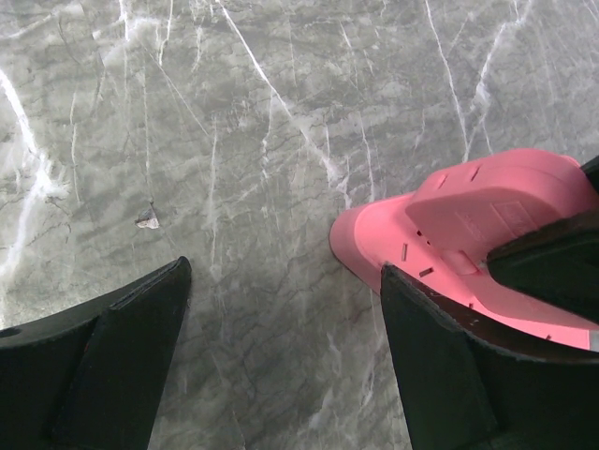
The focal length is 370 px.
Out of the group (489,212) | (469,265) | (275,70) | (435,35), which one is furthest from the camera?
(435,35)

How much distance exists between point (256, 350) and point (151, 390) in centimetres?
5.3

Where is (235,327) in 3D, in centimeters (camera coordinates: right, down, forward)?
(-2.7, 4.3, 15.7)

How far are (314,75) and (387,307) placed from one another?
0.135m

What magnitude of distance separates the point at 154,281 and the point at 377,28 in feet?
0.682

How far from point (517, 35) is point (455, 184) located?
0.254 metres

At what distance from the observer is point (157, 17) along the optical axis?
178mm

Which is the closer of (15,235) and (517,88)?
(15,235)

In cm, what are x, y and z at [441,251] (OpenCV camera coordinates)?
(5.4, 0.9, 13.9)

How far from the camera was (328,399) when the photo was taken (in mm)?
164

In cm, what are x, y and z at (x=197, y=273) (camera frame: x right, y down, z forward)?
(-4.3, 2.0, 15.6)

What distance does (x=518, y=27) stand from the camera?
0.952ft

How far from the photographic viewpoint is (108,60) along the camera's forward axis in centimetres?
16.4

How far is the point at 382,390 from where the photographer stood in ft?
0.571

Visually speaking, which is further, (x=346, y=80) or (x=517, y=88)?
(x=517, y=88)

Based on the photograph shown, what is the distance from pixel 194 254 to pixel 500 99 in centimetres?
23.8

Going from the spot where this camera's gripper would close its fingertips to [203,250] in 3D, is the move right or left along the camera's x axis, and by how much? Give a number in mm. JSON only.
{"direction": "left", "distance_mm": 35}

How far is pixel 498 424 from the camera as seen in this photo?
65 mm

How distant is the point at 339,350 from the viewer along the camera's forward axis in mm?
171

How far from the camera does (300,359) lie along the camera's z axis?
0.164m

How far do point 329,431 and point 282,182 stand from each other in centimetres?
11.6

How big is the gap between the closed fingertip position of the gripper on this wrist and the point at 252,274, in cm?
2.2

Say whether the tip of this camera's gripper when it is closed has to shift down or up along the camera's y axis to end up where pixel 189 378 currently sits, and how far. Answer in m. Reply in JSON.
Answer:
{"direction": "down", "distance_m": 0.043}

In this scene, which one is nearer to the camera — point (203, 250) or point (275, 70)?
point (203, 250)

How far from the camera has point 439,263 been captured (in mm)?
154

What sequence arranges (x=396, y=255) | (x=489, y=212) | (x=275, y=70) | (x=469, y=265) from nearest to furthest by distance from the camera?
1. (x=489, y=212)
2. (x=469, y=265)
3. (x=396, y=255)
4. (x=275, y=70)

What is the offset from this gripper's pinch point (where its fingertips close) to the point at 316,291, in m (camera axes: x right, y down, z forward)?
(0.015, 0.012, 0.025)
